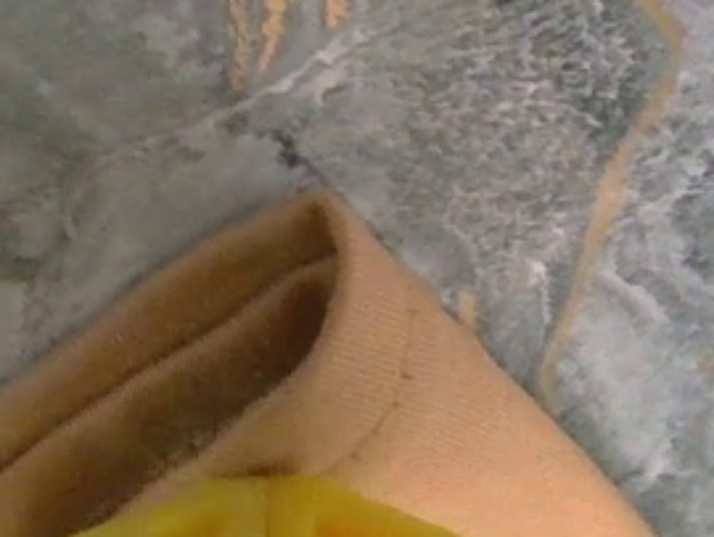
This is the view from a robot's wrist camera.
- pixel (646, 1) distance from lens: 10.0cm
- the t-shirt seen at (424, 382) distance from lens: 9.6cm
- pixel (416, 297) distance from lens: 9.6cm
- pixel (302, 488) distance from lens: 8.9cm
- pixel (109, 326) distance from lens: 9.3cm
- pixel (390, 202) distance from lens: 10.0cm
